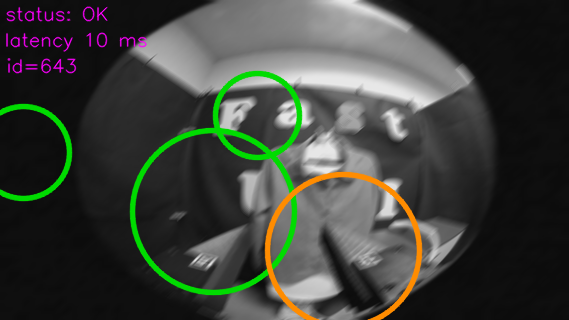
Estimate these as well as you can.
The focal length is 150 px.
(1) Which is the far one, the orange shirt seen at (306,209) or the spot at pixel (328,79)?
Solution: Looks like the spot at pixel (328,79).
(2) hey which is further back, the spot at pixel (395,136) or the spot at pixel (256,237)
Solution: The spot at pixel (395,136), by depth.
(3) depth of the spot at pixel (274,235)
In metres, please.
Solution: About 0.409 m from the camera.
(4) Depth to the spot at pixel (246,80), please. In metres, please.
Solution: Somewhere near 1.008 m.
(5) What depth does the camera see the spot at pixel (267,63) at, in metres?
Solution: 1.037 m, roughly.
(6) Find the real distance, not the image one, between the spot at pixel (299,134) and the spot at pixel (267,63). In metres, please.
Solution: My estimate is 0.921 m.
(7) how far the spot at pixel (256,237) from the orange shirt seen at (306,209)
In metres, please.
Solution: Around 0.198 m, point to point.
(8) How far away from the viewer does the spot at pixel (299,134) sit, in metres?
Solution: Depth: 0.921 m.
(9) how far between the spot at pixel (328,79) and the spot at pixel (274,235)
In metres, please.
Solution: My estimate is 1.297 m.
